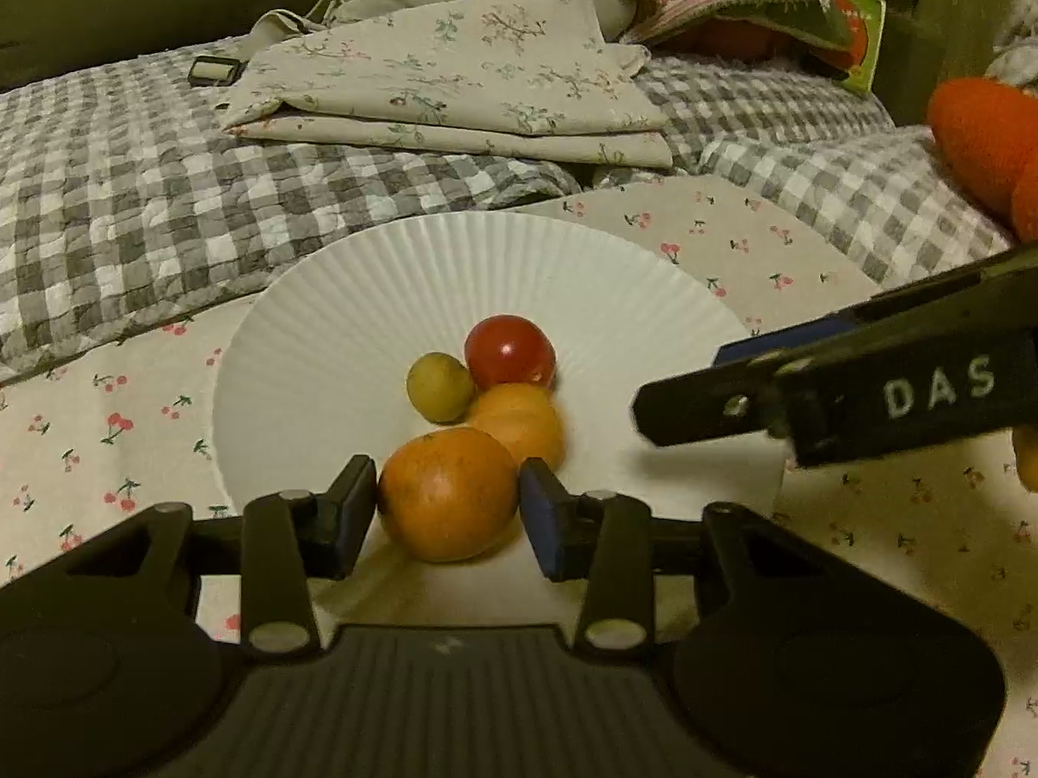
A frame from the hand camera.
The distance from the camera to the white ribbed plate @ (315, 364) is 22.2cm.
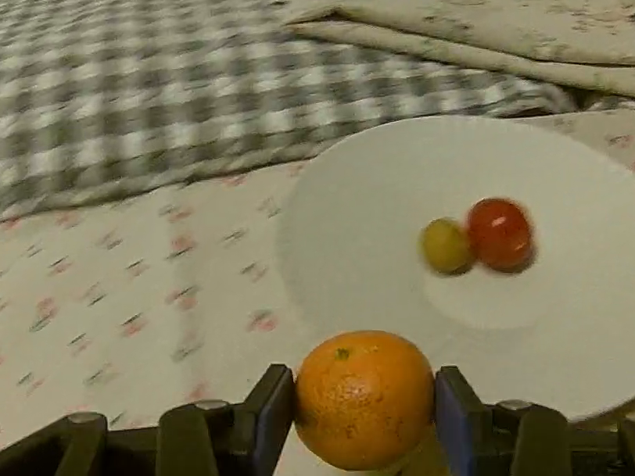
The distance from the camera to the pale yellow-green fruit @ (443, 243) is 29.0cm.
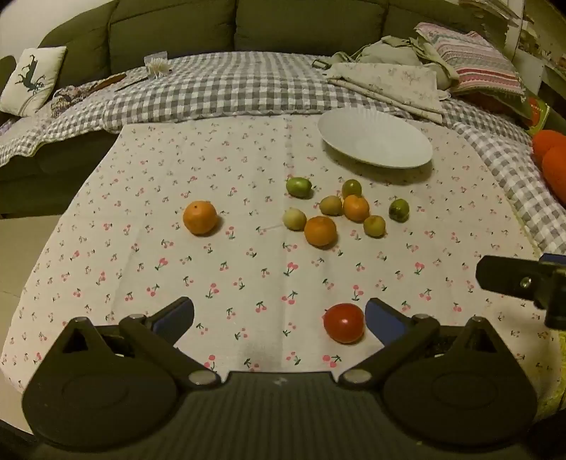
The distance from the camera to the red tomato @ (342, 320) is 21.6cm.
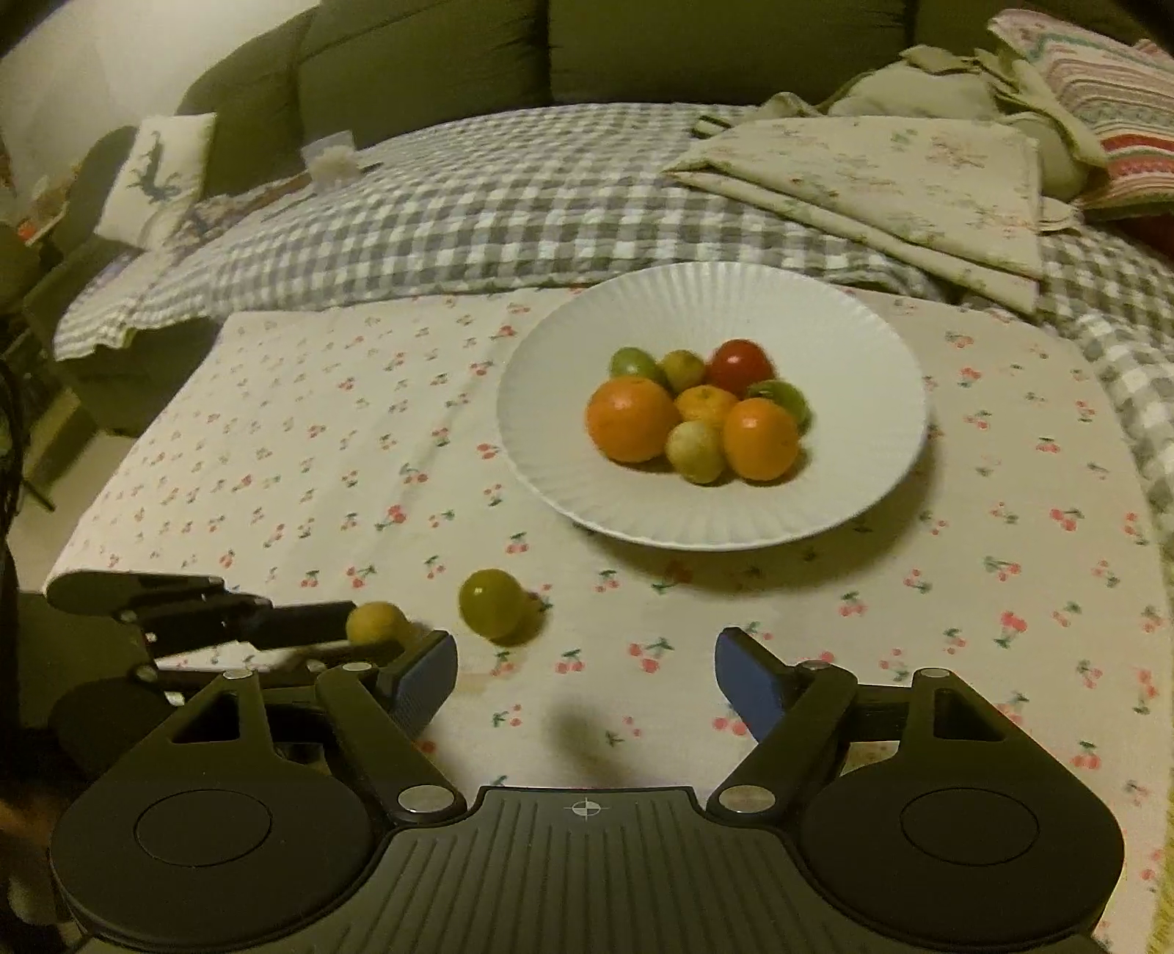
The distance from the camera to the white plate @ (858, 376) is 24.9cm.
